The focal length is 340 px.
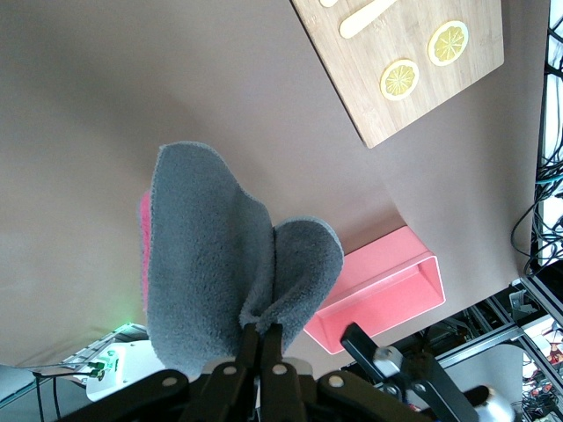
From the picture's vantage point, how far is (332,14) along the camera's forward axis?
42.0 centimetres

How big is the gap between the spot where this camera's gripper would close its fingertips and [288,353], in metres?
0.993

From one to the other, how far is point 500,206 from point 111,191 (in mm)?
849

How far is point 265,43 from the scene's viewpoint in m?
0.429

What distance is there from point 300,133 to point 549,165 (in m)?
0.621

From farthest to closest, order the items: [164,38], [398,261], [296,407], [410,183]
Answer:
1. [398,261]
2. [410,183]
3. [164,38]
4. [296,407]

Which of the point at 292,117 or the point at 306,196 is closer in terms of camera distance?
the point at 292,117

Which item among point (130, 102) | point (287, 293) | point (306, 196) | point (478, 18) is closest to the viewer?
point (287, 293)

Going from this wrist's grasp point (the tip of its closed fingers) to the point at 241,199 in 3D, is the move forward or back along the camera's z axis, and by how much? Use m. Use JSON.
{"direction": "forward", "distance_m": 0.033}

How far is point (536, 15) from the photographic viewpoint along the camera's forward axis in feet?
1.653

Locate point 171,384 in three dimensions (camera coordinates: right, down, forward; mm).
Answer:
(-36, 54, 108)

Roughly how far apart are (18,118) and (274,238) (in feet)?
1.336

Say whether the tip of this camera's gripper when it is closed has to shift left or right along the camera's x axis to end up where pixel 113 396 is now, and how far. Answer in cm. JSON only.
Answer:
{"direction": "left", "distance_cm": 4.1}

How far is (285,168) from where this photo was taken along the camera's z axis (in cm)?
57.5

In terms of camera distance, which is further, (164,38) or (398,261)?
(398,261)

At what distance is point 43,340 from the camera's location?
725 millimetres

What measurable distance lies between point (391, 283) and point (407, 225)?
0.233m

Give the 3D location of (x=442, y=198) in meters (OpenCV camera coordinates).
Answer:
(0.347, -0.036, 0.743)

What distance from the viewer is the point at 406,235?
77.3 centimetres

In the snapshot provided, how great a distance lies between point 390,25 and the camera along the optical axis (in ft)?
1.473

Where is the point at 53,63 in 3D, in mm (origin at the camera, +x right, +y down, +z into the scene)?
(-263, -172, 385)

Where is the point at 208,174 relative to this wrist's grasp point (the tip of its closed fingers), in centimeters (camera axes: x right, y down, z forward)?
(-3.1, -8.4, 2.4)

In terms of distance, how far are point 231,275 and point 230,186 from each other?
5.0 cm

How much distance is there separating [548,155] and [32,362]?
1.241 m

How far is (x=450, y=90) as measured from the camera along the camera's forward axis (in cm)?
54.9

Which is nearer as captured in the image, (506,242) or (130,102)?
(130,102)

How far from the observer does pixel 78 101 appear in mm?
420
